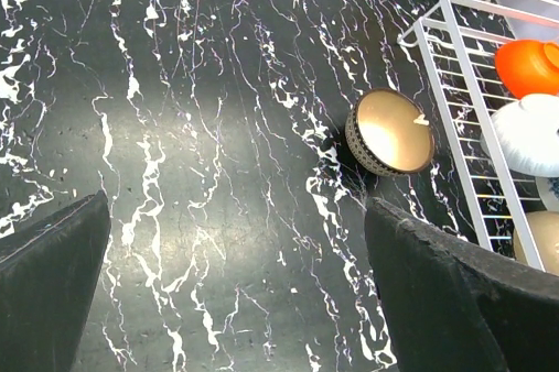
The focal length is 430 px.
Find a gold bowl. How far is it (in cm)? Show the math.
Location: (388, 133)
Edge pixels: (356, 102), (422, 169)
Apparent size = √((422 − 356)² + (169 − 102)²) = 94 px
Real size ≈ 10.9 cm
Depth = focal length × real size / apparent size = 430 × 10.9 / 94 = 49.9 cm
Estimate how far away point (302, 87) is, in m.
0.560
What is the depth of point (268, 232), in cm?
46.1
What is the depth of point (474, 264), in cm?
8.6
